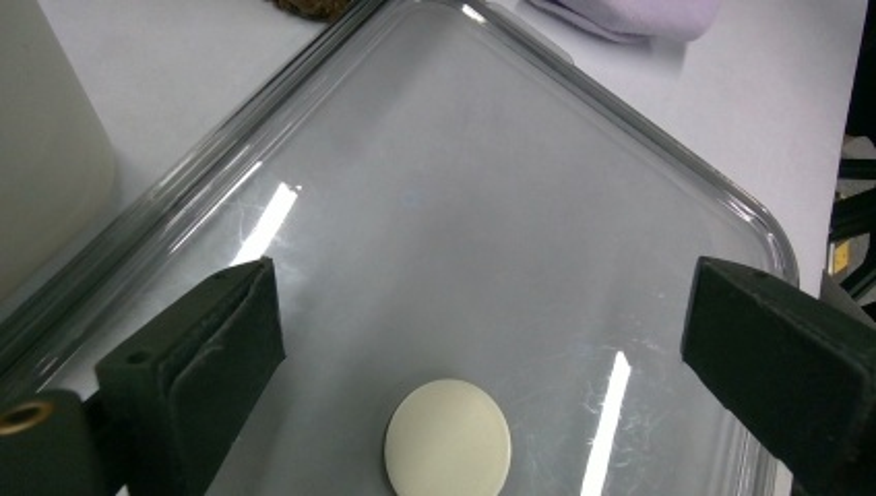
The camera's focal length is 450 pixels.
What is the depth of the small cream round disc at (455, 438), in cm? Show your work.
Physical size ≈ 3.4 cm
Edge pixels: (387, 438), (509, 438)
Size in the image = 509 - 387 = 122 px
Distance = focal length · physical size / size in the image = 450 · 3.4 / 122 = 12.5 cm
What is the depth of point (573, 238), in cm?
16.0
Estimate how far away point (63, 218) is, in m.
0.101
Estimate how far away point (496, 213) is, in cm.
15.3
